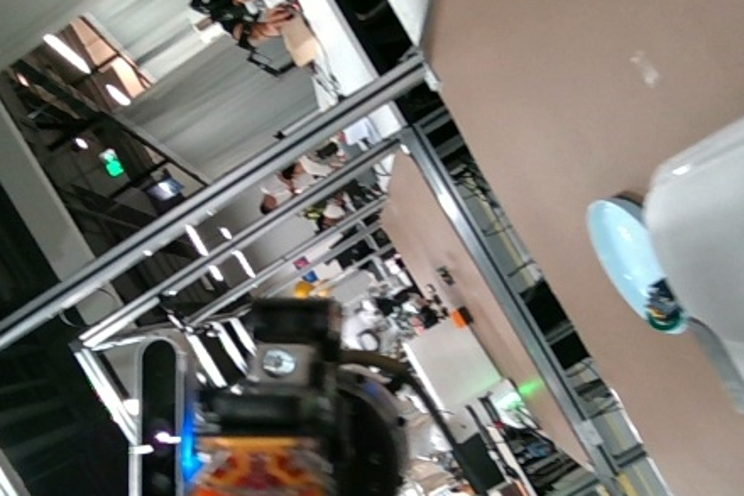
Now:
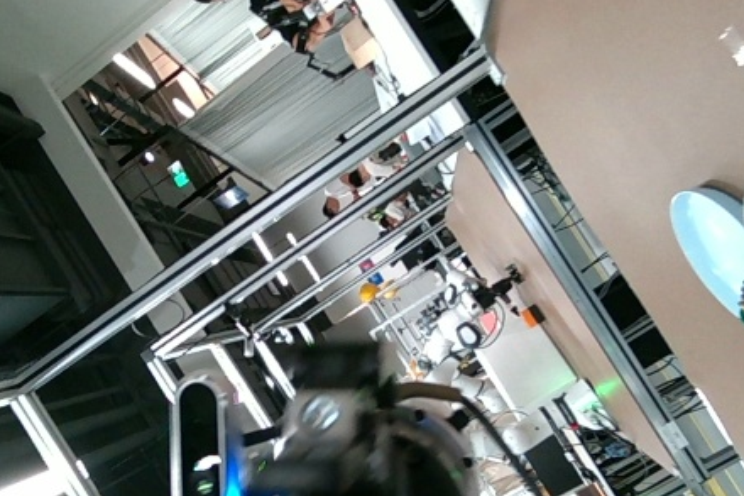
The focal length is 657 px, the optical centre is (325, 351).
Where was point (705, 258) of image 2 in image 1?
[618, 264]
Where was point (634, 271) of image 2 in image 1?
[556, 276]
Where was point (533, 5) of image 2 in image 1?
[468, 17]
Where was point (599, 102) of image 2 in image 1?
[526, 113]
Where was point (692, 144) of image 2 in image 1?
[608, 157]
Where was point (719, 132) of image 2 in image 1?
[631, 147]
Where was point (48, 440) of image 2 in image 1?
out of view
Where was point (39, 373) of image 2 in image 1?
out of view
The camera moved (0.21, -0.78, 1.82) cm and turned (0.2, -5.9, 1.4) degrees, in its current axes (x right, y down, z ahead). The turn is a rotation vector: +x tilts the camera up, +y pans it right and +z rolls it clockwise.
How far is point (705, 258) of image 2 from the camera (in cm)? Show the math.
Match in image 1: (618, 264)
Lens distortion: small
Without the rotation = (618, 264) rotated by (-0.2, 5.9, -1.4) degrees = (701, 253)
Shift in y = 253 - 258 = -5 px, too small to triangulate
Estimated depth: about 77.7 cm
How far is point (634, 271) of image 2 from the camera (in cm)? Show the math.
Match in image 1: (556, 276)
Lens distortion: small
Without the rotation = (556, 276) rotated by (-0.2, 5.9, -1.4) degrees = (633, 268)
Shift in y = 268 - 271 = -3 px, too small to triangulate
Estimated depth: about 111.5 cm
